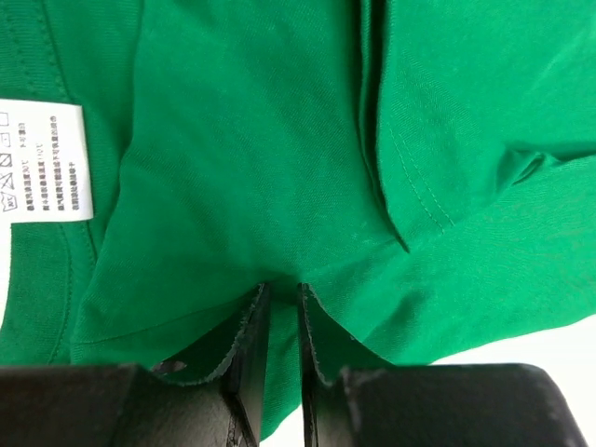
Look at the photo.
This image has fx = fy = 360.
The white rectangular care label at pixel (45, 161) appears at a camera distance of 10.6 cm.
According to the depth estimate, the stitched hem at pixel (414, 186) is 14.7 cm from the camera.
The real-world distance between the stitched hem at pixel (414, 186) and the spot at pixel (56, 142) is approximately 12.5 cm.
